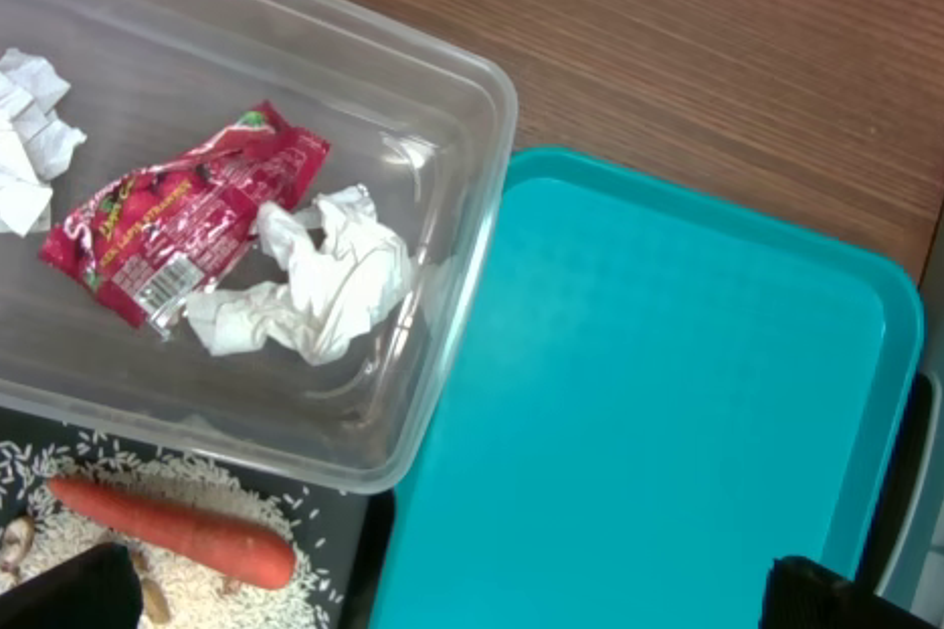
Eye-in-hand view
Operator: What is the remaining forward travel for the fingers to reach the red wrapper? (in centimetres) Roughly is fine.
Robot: Around 24 centimetres forward.
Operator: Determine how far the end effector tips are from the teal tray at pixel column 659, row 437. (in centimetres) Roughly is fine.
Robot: The gap is 33 centimetres.
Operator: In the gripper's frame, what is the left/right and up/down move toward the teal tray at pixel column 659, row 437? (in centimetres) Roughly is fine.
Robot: The gripper should go 13 centimetres right and 15 centimetres down.
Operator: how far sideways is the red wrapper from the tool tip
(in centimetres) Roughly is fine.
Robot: It's 15 centimetres left.
